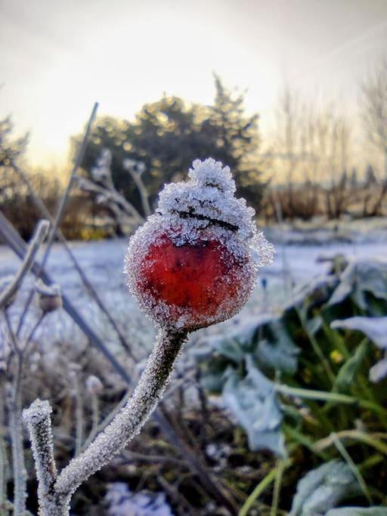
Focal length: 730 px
**Question:** Report the depth value at the frost-covered leaf @ (255,408). Reply in plain English.
**Answer:** Approximately 15.6 inches.

